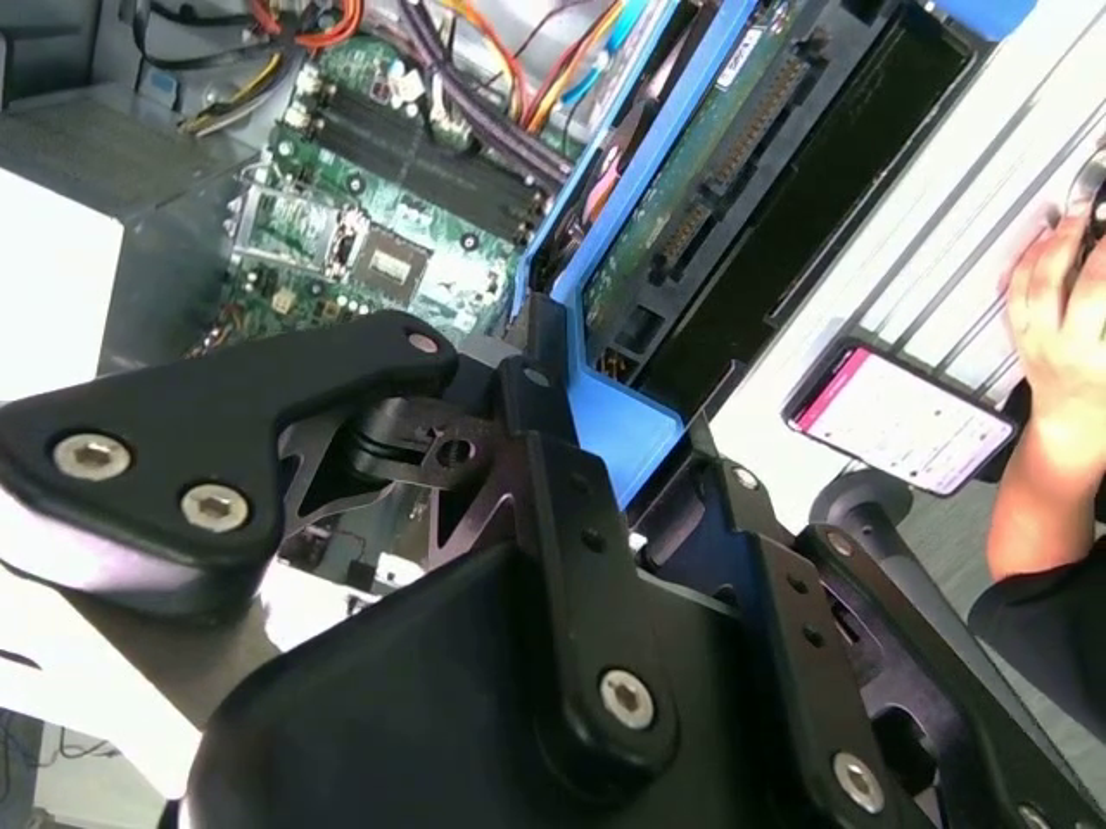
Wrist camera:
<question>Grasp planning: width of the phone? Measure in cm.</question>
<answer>7.5cm</answer>
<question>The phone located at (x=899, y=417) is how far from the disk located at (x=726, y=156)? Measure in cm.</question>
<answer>43.6cm</answer>
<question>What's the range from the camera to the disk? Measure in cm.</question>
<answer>12.0cm</answer>
